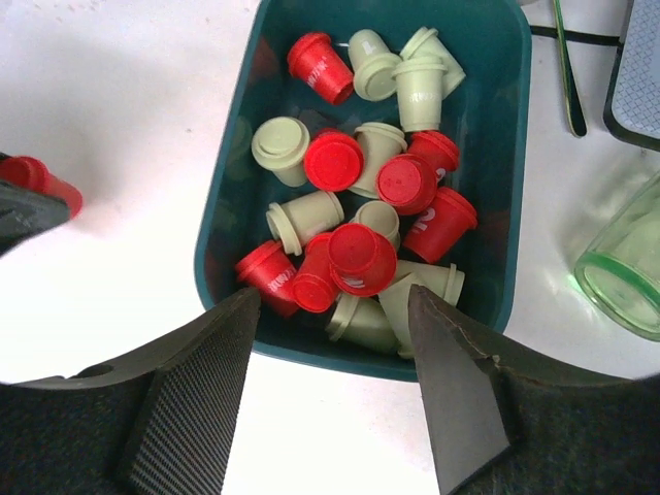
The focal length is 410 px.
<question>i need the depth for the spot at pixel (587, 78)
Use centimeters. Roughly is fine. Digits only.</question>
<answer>29</answer>
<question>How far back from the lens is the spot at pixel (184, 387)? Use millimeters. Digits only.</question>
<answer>79</answer>
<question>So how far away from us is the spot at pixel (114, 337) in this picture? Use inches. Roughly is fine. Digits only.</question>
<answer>10</answer>
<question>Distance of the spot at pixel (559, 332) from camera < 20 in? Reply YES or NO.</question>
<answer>YES</answer>
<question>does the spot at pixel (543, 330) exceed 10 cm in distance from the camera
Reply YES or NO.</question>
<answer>YES</answer>
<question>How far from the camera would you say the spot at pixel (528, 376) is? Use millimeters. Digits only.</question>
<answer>68</answer>
